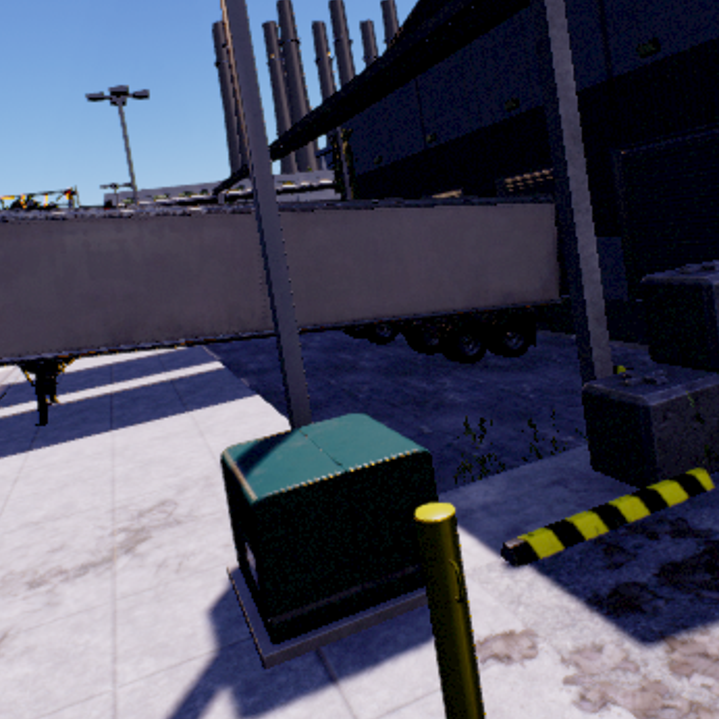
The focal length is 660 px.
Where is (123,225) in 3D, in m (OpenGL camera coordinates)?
(-4.56, 2.69, -13.03)

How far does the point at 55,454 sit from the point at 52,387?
479 cm

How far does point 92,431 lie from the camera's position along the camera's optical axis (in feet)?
39.6

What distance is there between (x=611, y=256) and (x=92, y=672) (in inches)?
527

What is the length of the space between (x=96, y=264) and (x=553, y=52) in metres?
9.63

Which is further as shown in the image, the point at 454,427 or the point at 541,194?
the point at 541,194

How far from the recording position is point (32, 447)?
38.1 feet

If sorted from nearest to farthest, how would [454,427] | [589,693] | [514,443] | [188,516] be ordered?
[589,693] < [188,516] < [514,443] < [454,427]

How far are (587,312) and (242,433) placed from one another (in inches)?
217

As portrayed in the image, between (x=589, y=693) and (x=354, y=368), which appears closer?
(x=589, y=693)

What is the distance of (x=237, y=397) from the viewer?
41.8 feet

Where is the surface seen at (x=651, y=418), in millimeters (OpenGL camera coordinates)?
(2791, -530, -6305)

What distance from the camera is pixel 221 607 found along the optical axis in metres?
5.53

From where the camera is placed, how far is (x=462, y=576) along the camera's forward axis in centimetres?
361

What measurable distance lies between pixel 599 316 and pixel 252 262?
8485 mm

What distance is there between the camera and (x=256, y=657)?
4.82 metres

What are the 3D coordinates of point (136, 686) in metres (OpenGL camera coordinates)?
(-1.42, -2.06, -4.77)

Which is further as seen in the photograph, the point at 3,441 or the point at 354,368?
the point at 354,368

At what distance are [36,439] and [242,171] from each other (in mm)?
12631

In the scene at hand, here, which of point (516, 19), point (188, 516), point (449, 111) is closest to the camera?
point (188, 516)

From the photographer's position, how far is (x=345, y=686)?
4353mm

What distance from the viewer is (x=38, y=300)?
1274cm

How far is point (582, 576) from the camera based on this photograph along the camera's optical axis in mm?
5249
